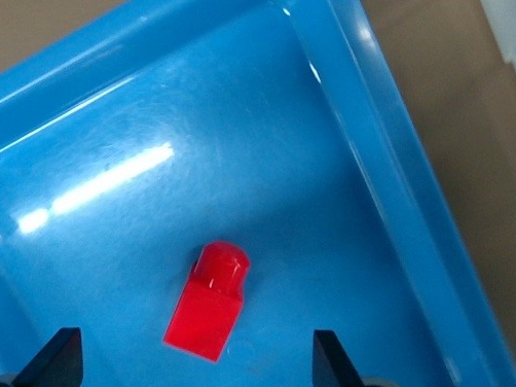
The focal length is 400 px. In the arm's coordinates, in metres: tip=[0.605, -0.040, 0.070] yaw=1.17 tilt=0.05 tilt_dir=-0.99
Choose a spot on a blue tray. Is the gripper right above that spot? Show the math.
Blue tray: at (383, 188)
Spot straight below the gripper: (205, 310)
Offset right in the image ≈ 0.098 m
Offset up in the image ≈ 0.060 m
Image right, in the arm's axes = (cos(yaw), sin(yaw)) = (cos(1.17), sin(1.17)) = (0.390, 0.921)
Image up, in the arm's axes = (-sin(yaw), cos(yaw)) = (-0.921, 0.390)
Move = offset right * image right + offset up * image up = 0.098 * (0.390, 0.921) + 0.060 * (-0.921, 0.390) = (-0.017, 0.114) m
Goal = tip + move = (0.605, -0.040) + (-0.017, 0.114) = (0.588, 0.074) m
Length of the move = sqrt((-0.017)^2 + 0.114^2) = 0.115 m
Lined up (within 0.02 m)? 0.115 >= 0.02, so no
